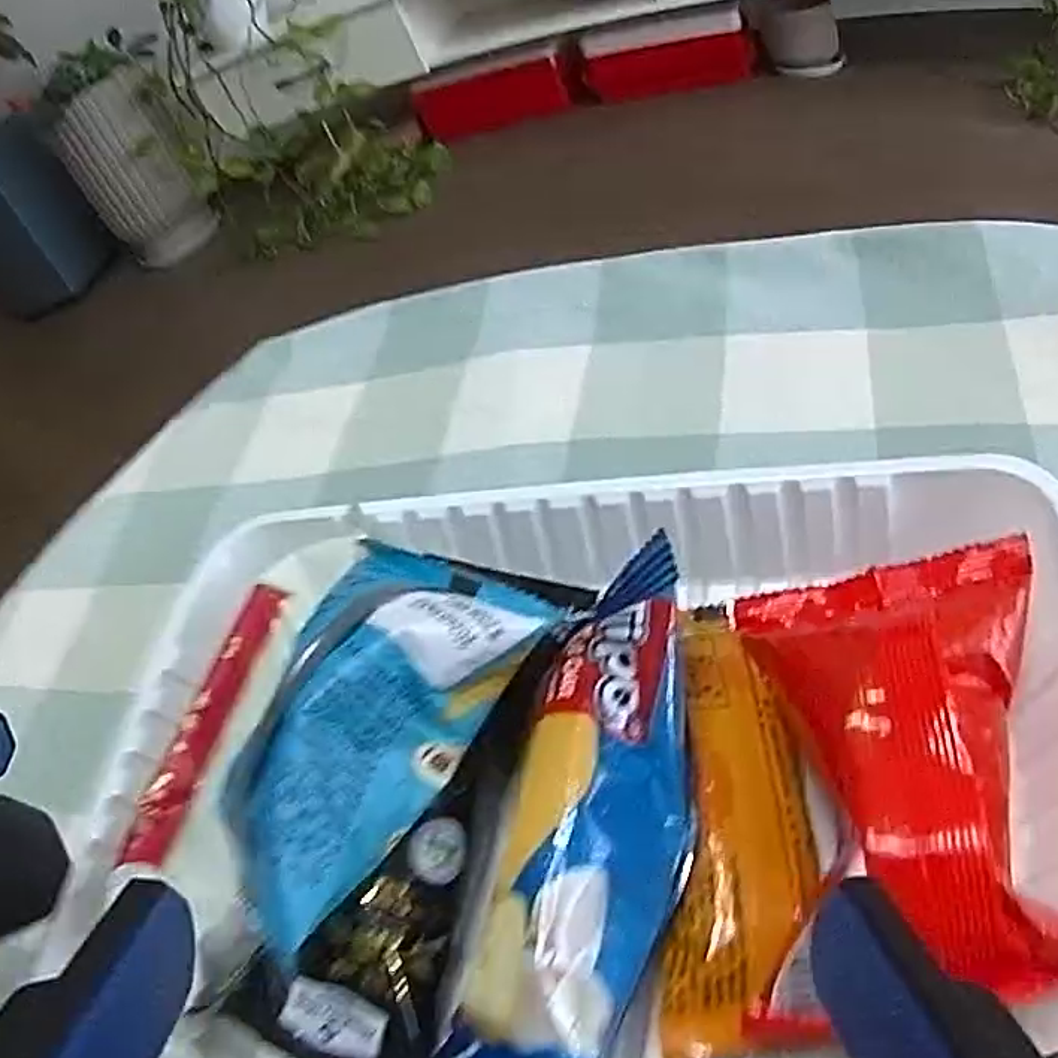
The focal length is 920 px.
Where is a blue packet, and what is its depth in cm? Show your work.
Location: (408, 649)
Edge pixels: (246, 888), (471, 568)
Size in pixels = √((471 - 246)² + (888 - 568)²) = 391 px
Physical size ≈ 9.0 cm
Distance from the camera = focal length × physical size / size in pixels = 920 × 9.0 / 391 = 21.2 cm
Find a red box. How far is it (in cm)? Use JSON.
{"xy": [508, 88], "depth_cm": 156.7}
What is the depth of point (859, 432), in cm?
27.0
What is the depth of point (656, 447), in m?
0.29
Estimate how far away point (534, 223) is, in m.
1.40
